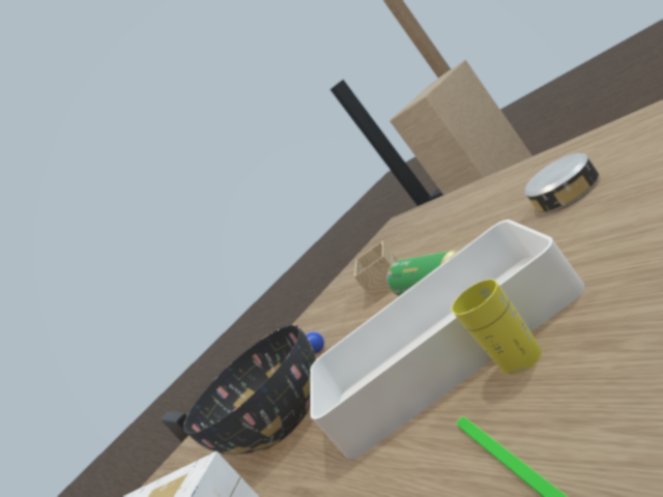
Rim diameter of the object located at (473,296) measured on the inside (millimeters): 43 millimeters
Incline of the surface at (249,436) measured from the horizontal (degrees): 66°
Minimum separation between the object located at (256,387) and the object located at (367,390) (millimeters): 13 millimeters
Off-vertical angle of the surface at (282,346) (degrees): 12°
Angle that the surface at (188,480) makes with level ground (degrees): 0°
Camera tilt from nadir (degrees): 79°
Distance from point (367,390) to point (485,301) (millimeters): 142 millimeters
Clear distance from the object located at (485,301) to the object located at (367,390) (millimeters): 5 millimeters
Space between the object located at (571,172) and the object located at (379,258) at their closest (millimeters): 221 millimeters
